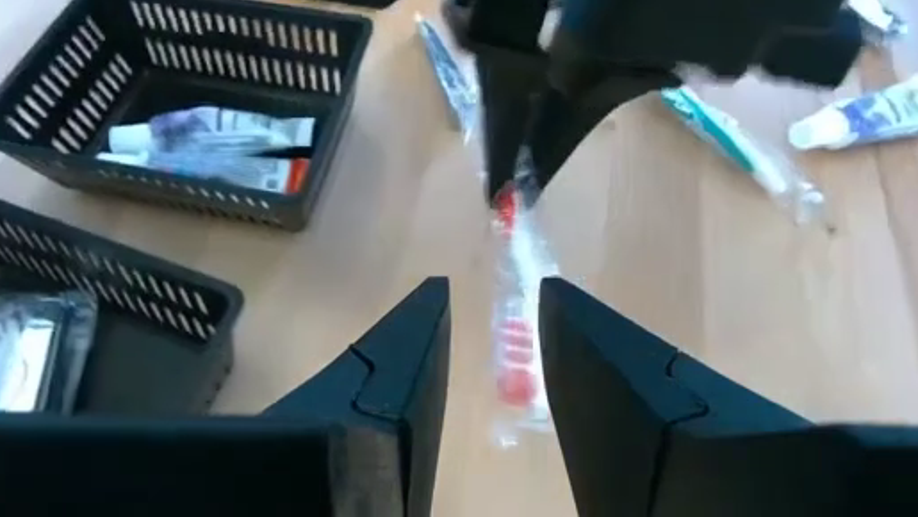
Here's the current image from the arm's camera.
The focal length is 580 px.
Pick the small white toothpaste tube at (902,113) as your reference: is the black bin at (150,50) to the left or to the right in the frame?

Left.

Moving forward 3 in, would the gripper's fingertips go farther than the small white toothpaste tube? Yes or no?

No.

